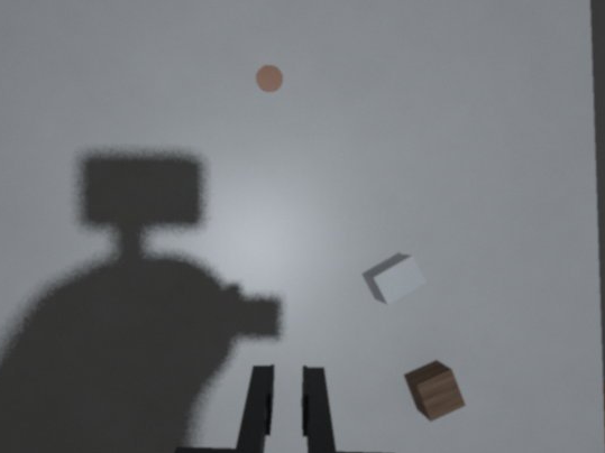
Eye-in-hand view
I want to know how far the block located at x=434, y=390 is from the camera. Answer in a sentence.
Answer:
In this image, the depth of the block located at x=434, y=390 is roughly 383 mm.
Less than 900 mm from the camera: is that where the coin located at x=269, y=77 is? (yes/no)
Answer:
Yes.
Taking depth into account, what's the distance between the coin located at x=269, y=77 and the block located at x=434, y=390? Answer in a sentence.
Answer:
The direct distance between the coin located at x=269, y=77 and the block located at x=434, y=390 works out to 249 mm.
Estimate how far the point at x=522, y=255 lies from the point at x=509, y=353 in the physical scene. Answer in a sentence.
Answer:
The real-world distance between the point at x=509, y=353 and the point at x=522, y=255 is approximately 76 mm.
